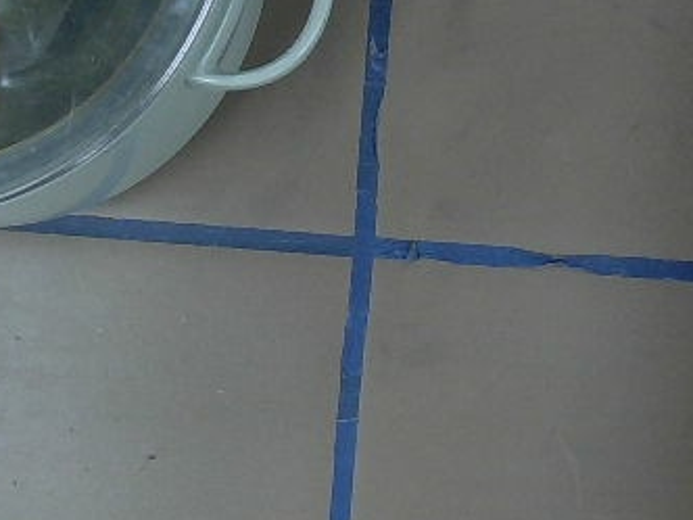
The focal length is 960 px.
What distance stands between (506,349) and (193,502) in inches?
6.70

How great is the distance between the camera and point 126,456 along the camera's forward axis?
18.42 inches

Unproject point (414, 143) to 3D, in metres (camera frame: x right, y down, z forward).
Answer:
(0.032, -0.056, 0.460)

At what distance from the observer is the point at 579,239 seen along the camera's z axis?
0.466m

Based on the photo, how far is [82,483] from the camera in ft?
1.536

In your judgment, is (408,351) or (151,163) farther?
(408,351)

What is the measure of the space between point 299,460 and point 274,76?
0.683 feet

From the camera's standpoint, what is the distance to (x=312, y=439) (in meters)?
0.470

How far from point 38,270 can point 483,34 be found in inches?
9.43

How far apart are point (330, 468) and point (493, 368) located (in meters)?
0.093

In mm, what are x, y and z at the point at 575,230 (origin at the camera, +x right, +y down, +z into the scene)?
(109, -14, 466)

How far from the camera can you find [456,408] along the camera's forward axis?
47.1 centimetres

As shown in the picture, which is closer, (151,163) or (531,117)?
(151,163)

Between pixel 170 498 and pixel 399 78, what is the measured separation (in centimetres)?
23.2

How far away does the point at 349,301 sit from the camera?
465mm

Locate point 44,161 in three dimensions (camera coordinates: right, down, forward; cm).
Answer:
(-10.3, -3.4, 32.7)

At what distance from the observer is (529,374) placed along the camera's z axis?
47.1 cm

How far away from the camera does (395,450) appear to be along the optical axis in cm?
47.2

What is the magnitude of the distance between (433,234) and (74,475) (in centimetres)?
21.0

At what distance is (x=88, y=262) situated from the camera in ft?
1.510
